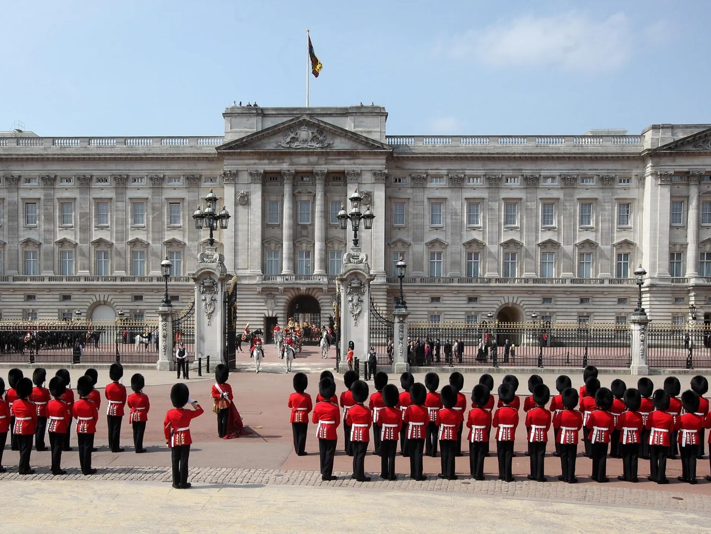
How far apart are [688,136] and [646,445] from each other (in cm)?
4242

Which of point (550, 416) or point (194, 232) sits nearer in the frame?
point (550, 416)

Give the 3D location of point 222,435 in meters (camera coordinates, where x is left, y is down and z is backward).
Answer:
(2.62, 3.31, -13.66)

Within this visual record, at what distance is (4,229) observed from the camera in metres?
51.1

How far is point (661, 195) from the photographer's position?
5045 centimetres

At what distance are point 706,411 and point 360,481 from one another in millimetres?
6129

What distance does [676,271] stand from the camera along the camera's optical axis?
2017 inches

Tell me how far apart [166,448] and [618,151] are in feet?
151

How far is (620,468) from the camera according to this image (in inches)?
476

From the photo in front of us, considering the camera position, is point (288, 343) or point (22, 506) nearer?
point (22, 506)

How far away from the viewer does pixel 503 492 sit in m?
10.3

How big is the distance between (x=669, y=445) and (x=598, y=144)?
44065 mm

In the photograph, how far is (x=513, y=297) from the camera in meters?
51.5

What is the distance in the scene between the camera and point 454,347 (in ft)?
119

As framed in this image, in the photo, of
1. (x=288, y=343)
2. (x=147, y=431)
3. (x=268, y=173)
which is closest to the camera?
(x=147, y=431)

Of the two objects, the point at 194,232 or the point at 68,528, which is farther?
the point at 194,232

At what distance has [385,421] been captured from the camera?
35.1 feet

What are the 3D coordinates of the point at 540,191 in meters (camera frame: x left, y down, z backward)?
(-13.45, -5.52, -51.99)

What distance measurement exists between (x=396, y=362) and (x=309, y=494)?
1628 cm

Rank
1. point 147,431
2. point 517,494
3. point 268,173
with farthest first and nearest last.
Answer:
point 268,173 → point 147,431 → point 517,494

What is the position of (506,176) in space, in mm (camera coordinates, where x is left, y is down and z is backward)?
(-10999, -6588, -51856)

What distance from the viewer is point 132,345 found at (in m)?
34.3

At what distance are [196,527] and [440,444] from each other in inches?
179
